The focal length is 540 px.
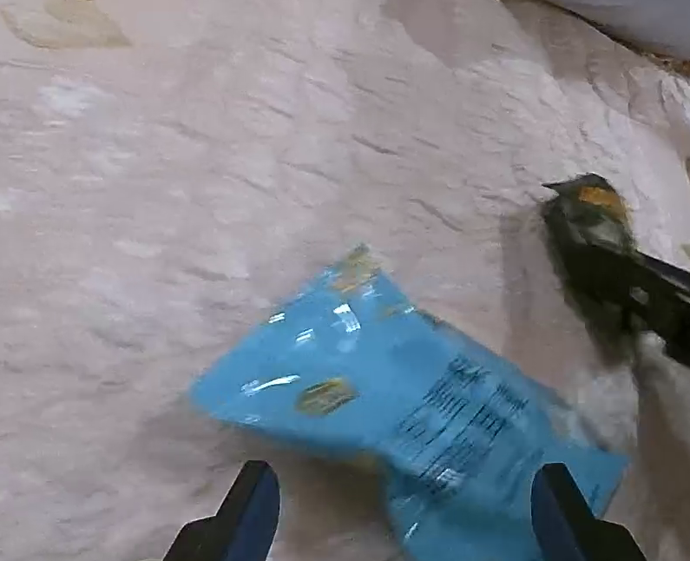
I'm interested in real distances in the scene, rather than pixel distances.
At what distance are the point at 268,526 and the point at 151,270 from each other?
97mm

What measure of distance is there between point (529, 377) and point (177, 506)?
13.1 centimetres

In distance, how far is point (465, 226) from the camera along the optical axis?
226 millimetres

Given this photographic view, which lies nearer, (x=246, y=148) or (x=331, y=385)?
(x=331, y=385)

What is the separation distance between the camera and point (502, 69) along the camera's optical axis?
0.290 meters

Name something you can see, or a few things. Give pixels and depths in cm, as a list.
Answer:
- blue wrapper [412,414]: 14.3 cm

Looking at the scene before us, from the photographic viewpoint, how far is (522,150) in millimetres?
262

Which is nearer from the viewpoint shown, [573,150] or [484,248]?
[484,248]

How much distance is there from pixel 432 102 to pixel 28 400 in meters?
0.222

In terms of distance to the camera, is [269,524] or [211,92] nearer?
[269,524]

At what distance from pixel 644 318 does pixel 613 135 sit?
17.1 cm

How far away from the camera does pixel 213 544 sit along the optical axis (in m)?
0.085

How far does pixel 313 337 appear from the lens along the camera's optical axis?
150 mm

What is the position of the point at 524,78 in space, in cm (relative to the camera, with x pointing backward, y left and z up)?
(-29.1, -10.3, 12.3)

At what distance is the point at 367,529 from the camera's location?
14.2 cm

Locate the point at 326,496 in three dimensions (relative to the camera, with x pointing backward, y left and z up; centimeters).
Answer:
(-14.4, 0.6, -6.1)

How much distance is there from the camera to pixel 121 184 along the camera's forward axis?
18.3 cm

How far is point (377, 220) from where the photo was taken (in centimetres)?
21.2
